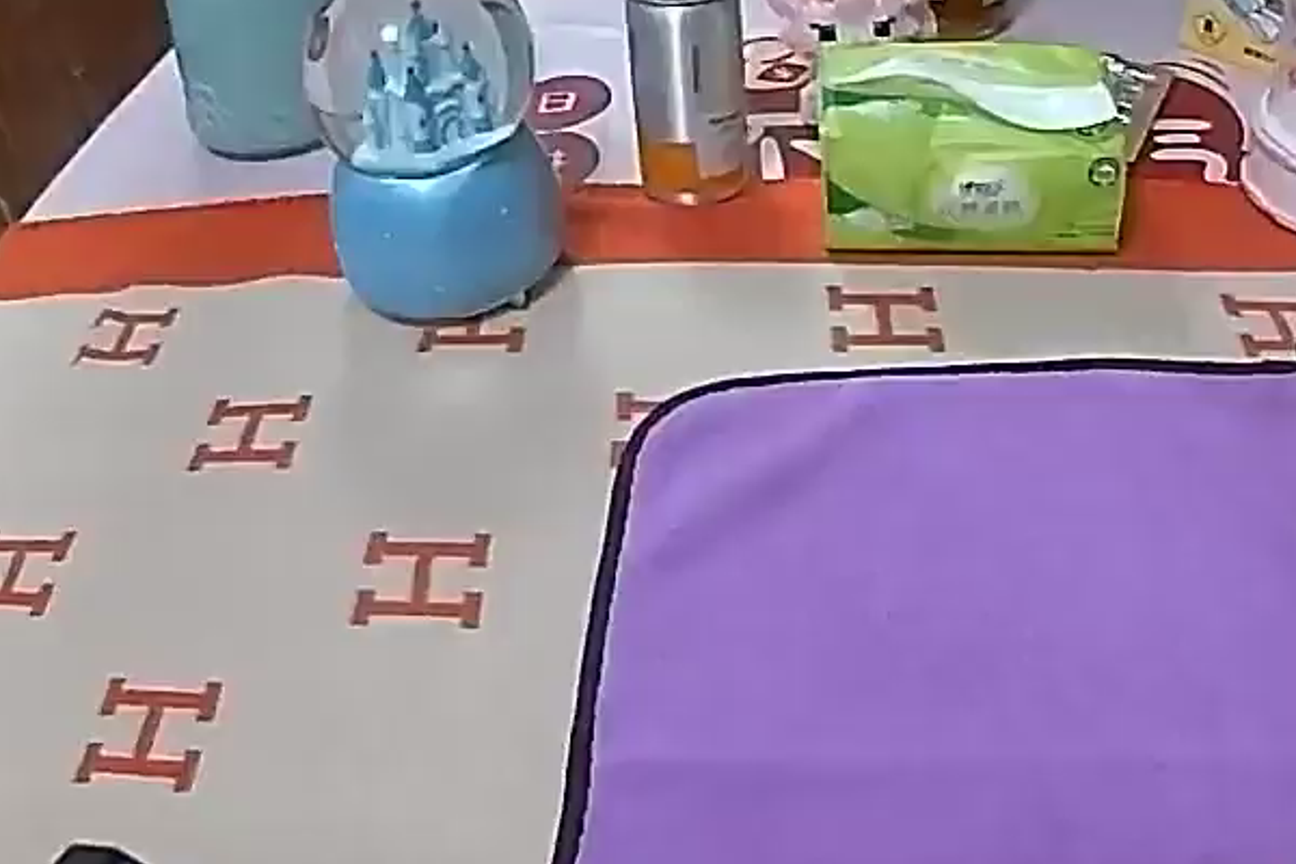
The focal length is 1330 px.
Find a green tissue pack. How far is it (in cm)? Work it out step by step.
Pixel: (951, 147)
Endpoints: (819, 146), (1132, 146)
Size in the image = 1132 − 819 = 313 px
True size ≈ 13.6 cm
Depth = focal length × true size ÷ size in the image = 1330 × 13.6 ÷ 313 = 57.8 cm
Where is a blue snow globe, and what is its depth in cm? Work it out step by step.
Pixel: (422, 59)
Endpoints: (334, 152), (523, 118)
Size in the image = √((523 − 334)² + (152 − 118)²) = 192 px
True size ≈ 8.1 cm
Depth = focal length × true size ÷ size in the image = 1330 × 8.1 ÷ 192 = 56.1 cm
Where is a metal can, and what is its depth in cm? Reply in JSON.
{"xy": [675, 1], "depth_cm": 56.7}
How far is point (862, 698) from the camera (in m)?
0.409
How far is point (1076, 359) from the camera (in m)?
0.518
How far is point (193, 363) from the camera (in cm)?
56.6
